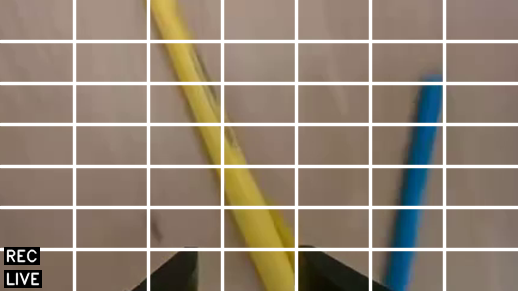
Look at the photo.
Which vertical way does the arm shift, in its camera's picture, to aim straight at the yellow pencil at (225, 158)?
up
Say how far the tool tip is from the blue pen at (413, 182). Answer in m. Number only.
0.083
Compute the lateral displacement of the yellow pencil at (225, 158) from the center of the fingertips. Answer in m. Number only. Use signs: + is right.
-0.005
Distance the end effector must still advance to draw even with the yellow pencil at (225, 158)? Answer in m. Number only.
0.033
